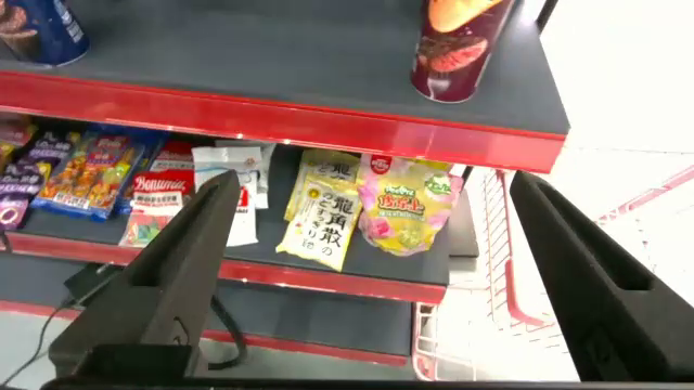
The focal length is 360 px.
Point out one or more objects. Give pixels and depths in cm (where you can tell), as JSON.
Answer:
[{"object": "maroon can", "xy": [455, 48], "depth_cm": 28.8}, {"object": "red wire cart", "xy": [493, 255]}]

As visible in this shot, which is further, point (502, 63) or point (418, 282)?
point (418, 282)

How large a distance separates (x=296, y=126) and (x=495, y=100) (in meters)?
0.19

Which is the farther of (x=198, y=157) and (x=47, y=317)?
(x=47, y=317)

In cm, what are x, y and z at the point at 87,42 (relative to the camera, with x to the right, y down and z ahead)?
(-25.8, -15.5, 35.5)

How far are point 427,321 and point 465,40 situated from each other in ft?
3.00

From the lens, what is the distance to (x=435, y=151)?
33.9 cm

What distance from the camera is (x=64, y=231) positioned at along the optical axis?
69.7 cm

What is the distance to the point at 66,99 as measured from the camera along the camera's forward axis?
347 millimetres

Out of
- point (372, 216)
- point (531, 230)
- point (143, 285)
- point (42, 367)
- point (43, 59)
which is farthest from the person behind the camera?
point (42, 367)

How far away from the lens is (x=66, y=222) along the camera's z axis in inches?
27.77

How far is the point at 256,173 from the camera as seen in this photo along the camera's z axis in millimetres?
732

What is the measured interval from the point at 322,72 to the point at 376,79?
0.178 feet

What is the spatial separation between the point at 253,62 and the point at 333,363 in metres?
0.90

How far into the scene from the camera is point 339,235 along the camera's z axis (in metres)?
0.69

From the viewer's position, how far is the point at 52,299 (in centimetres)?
99.6

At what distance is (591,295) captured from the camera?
81 millimetres

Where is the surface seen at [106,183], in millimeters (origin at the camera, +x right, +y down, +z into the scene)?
(-486, -25, 725)
